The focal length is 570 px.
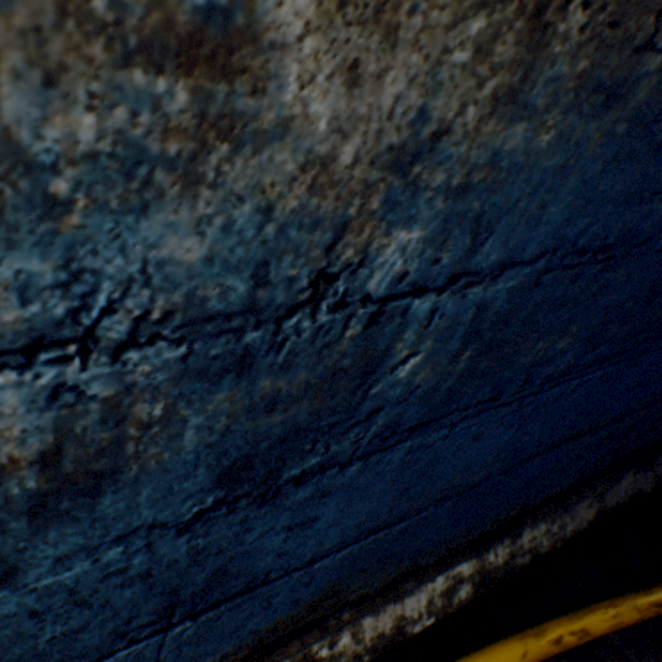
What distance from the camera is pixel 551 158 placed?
2.03ft

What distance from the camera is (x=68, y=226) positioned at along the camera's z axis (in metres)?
0.35

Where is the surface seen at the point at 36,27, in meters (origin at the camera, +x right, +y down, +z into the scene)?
(-0.15, -0.15, 0.26)

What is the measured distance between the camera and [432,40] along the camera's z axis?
1.37 ft

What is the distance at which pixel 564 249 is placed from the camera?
0.79 m

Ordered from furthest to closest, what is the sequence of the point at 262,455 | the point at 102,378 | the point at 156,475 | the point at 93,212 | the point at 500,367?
the point at 500,367 → the point at 262,455 → the point at 156,475 → the point at 102,378 → the point at 93,212

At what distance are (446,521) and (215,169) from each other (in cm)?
124

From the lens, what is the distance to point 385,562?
54.6 inches

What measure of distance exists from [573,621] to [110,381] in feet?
5.99

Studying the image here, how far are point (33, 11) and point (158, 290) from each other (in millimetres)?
213

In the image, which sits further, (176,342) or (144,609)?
(144,609)

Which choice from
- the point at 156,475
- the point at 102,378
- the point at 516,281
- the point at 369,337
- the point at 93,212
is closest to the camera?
the point at 93,212

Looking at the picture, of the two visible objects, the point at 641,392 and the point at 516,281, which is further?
the point at 641,392

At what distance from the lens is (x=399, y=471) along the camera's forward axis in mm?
1017

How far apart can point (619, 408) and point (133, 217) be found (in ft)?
5.11

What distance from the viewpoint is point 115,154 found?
33cm

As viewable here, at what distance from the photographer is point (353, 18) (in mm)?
367

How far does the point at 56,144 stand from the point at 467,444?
964 mm

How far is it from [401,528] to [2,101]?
117 centimetres

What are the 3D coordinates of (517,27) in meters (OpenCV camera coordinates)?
(0.14, -0.24, 0.46)

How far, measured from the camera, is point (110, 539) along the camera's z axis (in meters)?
0.63

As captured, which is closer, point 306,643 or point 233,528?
point 233,528

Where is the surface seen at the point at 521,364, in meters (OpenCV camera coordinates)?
(0.30, 0.05, 0.99)
